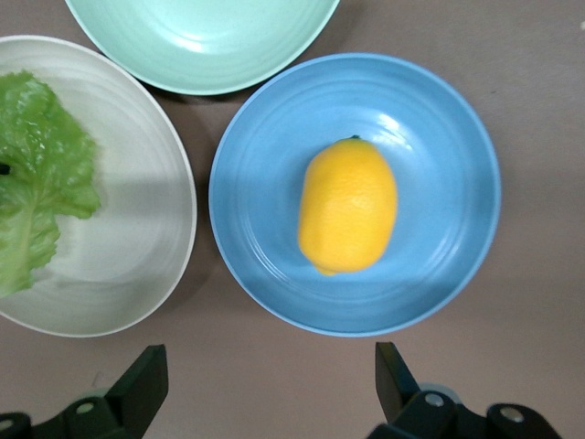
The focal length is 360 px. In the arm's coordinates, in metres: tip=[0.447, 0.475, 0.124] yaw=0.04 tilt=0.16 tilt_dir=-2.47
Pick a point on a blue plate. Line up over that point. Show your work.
Blue plate: at (439, 137)
Where the gripper would land: (298, 268)
Error right in the picture ≈ 0.097 m
Error up in the picture ≈ 0.096 m
Picture right, in the arm's axes = (cos(yaw), sin(yaw)) = (cos(0.04), sin(0.04)) = (0.999, 0.040)
Picture up, in the arm's axes = (-sin(yaw), cos(yaw)) = (-0.040, 0.999)
Move = error right · picture right + error up · picture up = 0.097 · (0.999, 0.040) + 0.096 · (-0.040, 0.999) = (0.093, 0.100) m
New position = tip + move = (0.447, 0.475) + (0.093, 0.100) = (0.540, 0.575) m
Length of the move = √(0.093² + 0.100²) = 0.137 m
Lined up before the move (within 0.02 m)? 0.137 ≥ 0.02, so no
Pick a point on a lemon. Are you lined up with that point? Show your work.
Lemon: at (347, 206)
Where the gripper would land: (298, 268)
Error right in the picture ≈ 0.035 m
Error up in the picture ≈ 0.058 m
Picture right, in the arm's axes = (cos(yaw), sin(yaw)) = (cos(0.04), sin(0.04)) = (0.999, 0.040)
Picture up, in the arm's axes = (-sin(yaw), cos(yaw)) = (-0.040, 0.999)
Move = error right · picture right + error up · picture up = 0.035 · (0.999, 0.040) + 0.058 · (-0.040, 0.999) = (0.033, 0.059) m
New position = tip + move = (0.447, 0.475) + (0.033, 0.059) = (0.480, 0.534) m
Length of the move = √(0.033² + 0.059²) = 0.068 m
Lined up (within 0.02 m)? 0.068 ≥ 0.02, so no
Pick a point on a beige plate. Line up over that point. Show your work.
Beige plate: at (137, 229)
Where the gripper would land: (298, 268)
Error right in the picture ≈ -0.131 m
Error up in the picture ≈ 0.028 m
Picture right, in the arm's axes = (cos(yaw), sin(yaw)) = (cos(0.04), sin(0.04)) = (0.999, 0.040)
Picture up, in the arm's axes = (-sin(yaw), cos(yaw)) = (-0.040, 0.999)
Move = error right · picture right + error up · picture up = -0.131 · (0.999, 0.040) + 0.028 · (-0.040, 0.999) = (-0.132, 0.023) m
New position = tip + move = (0.447, 0.475) + (-0.132, 0.023) = (0.315, 0.498) m
Length of the move = √((-0.132)² + 0.023²) = 0.134 m
Lined up before the move (within 0.02 m)? 0.134 ≥ 0.02, so no
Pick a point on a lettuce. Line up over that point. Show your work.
Lettuce: at (41, 174)
Where the gripper would land: (298, 268)
Error right in the picture ≈ -0.178 m
Error up in the picture ≈ 0.076 m
Picture right, in the arm's axes = (cos(yaw), sin(yaw)) = (cos(0.04), sin(0.04)) = (0.999, 0.040)
Picture up, in the arm's axes = (-sin(yaw), cos(yaw)) = (-0.040, 0.999)
Move = error right · picture right + error up · picture up = -0.178 · (0.999, 0.040) + 0.076 · (-0.040, 0.999) = (-0.181, 0.069) m
New position = tip + move = (0.447, 0.475) + (-0.181, 0.069) = (0.266, 0.544) m
Length of the move = √((-0.181)² + 0.069²) = 0.194 m
Lined up before the move (within 0.02 m)? 0.194 ≥ 0.02, so no
